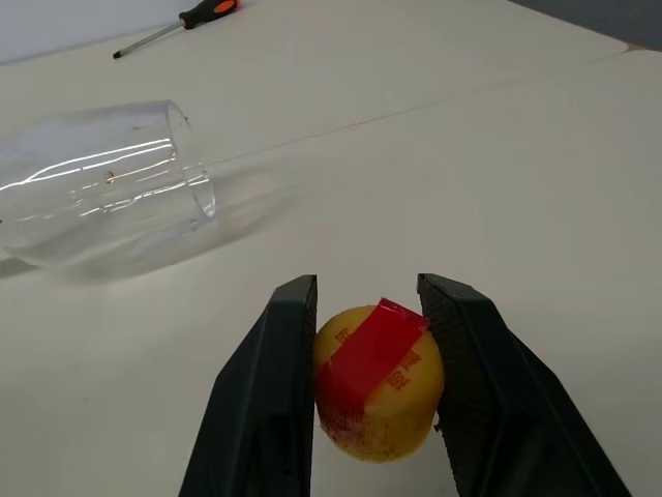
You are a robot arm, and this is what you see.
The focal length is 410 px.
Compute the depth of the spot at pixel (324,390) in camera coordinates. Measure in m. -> 0.073
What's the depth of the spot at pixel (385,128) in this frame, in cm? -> 27.2
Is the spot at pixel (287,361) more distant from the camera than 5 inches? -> no
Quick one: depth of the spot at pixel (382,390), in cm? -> 6.9
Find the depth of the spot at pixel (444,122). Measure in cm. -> 26.9
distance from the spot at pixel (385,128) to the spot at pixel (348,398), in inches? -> 9.1
